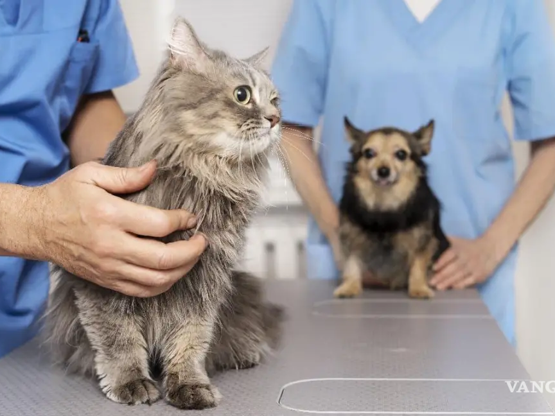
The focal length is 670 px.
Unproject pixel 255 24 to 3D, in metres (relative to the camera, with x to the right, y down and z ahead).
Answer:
(-0.08, -0.65, 2.36)

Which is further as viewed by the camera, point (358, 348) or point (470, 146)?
point (470, 146)

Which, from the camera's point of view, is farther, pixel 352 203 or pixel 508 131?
pixel 508 131

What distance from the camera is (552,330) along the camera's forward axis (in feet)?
6.70

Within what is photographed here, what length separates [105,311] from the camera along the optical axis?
2.98 feet

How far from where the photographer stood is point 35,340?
1287 millimetres

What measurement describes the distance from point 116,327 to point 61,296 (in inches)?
6.6

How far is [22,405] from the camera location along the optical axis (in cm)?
91

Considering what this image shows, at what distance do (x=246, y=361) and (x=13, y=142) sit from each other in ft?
1.88

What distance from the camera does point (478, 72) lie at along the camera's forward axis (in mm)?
1718

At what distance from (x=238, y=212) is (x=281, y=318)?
0.45 metres

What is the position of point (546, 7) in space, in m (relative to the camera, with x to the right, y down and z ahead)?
(0.82, -0.61, 2.00)

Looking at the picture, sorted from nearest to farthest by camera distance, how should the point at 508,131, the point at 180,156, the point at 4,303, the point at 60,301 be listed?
the point at 180,156 → the point at 60,301 → the point at 4,303 → the point at 508,131

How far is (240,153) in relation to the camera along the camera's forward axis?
884mm

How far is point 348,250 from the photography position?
1721mm

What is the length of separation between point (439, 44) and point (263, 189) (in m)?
0.99

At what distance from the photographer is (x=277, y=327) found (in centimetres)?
122

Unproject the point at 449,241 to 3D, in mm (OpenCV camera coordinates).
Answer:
(450, 87, 1728)

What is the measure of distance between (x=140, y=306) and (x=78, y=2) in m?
0.65

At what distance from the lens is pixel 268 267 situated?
2.59m

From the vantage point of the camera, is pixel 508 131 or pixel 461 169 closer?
pixel 461 169

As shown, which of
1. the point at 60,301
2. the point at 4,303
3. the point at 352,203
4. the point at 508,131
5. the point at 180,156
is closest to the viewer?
the point at 180,156

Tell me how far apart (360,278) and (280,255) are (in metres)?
0.86
